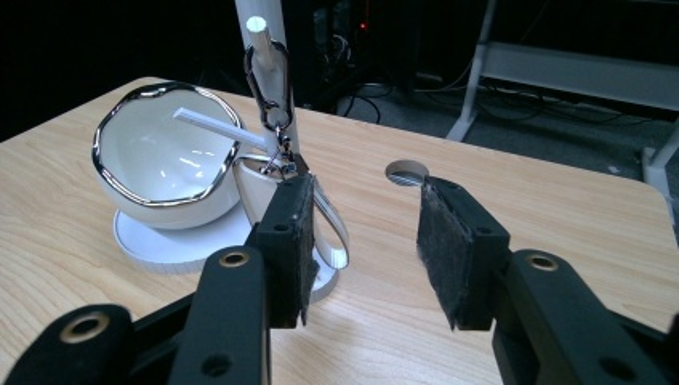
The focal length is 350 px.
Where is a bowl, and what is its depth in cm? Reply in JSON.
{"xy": [160, 159], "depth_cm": 34.6}
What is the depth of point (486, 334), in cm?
25.4
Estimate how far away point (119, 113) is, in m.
0.304
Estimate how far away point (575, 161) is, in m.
1.432
